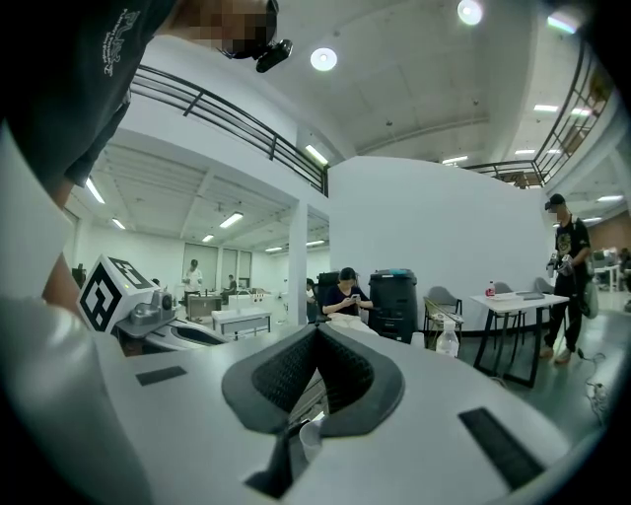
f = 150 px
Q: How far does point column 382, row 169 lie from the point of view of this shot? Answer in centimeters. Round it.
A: 264cm
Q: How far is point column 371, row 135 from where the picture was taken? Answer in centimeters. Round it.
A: 482cm
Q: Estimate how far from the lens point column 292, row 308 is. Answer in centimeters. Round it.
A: 231cm
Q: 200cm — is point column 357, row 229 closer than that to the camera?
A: no
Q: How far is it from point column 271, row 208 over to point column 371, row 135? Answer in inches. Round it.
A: 195in
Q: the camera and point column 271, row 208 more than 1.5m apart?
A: yes
